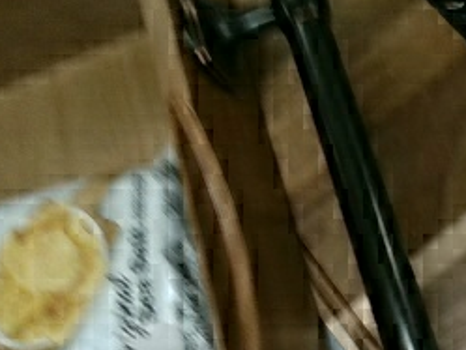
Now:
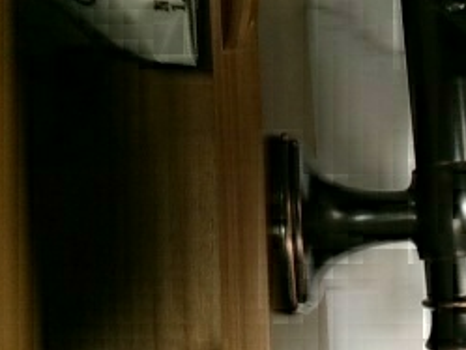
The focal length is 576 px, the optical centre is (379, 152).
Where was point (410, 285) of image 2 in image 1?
out of view
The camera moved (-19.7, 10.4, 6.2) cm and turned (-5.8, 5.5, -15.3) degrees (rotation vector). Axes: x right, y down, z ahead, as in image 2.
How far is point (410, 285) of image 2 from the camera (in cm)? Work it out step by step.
In image 1: out of view, so can't triangulate
Depth by eye ≈ 24.7 cm
